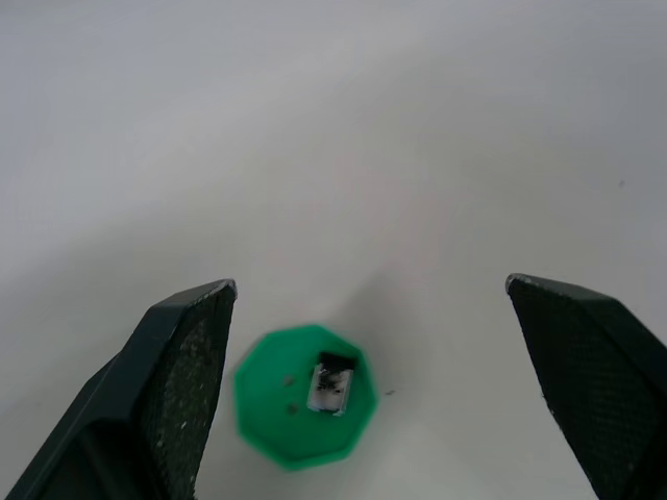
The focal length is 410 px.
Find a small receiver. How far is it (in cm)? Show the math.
Location: (330, 382)
Edge pixels: (325, 412), (336, 355)
Apparent size = √((336 - 325)² + (412 - 355)²) = 58 px
Real size ≈ 2.0 cm
Depth = focal length × real size / apparent size = 410 × 2.0 / 58 = 14.1 cm
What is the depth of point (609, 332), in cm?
6.6
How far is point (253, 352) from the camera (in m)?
0.148
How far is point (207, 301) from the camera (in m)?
0.082
